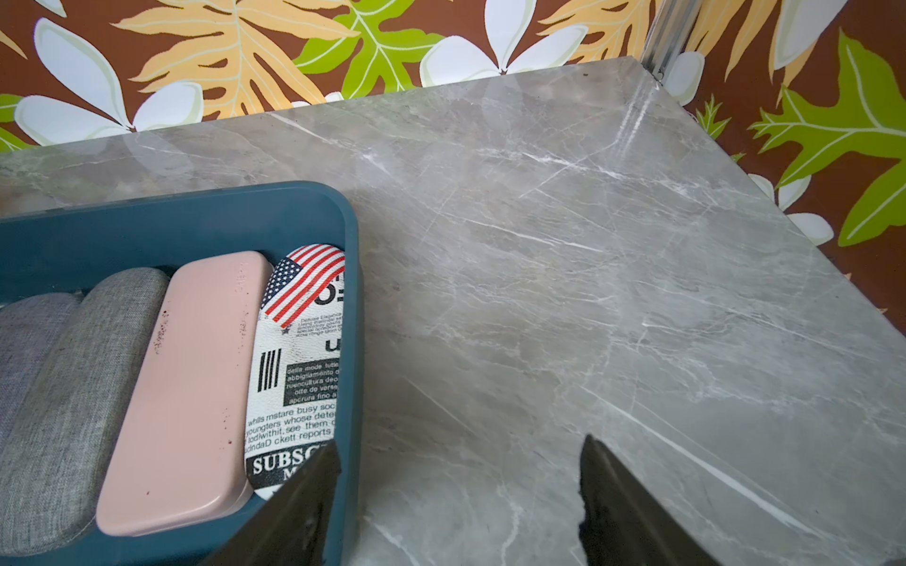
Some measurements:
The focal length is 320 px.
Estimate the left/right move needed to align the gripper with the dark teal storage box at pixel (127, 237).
9.6 in to the left
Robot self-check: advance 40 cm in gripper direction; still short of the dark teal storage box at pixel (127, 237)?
no
